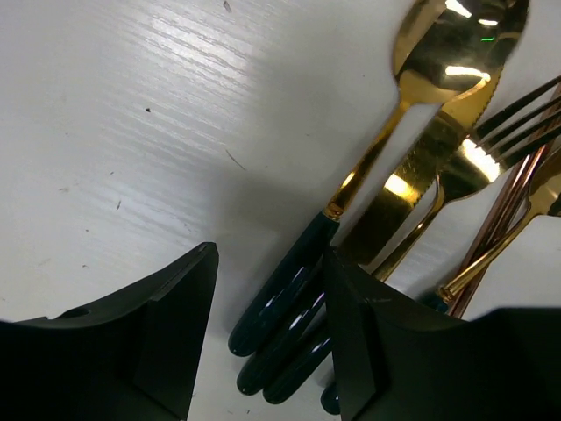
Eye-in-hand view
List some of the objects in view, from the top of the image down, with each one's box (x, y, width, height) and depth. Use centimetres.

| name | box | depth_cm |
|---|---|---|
| gold spoon | [229, 0, 300, 356] | 12.6 |
| gold knife | [338, 68, 165, 198] | 14.3 |
| gold fork | [237, 76, 324, 327] | 17.1 |
| gold fork | [372, 96, 189, 186] | 14.0 |
| copper metal chopstick | [449, 106, 112, 212] | 15.1 |
| gold spoon | [437, 149, 124, 155] | 14.1 |

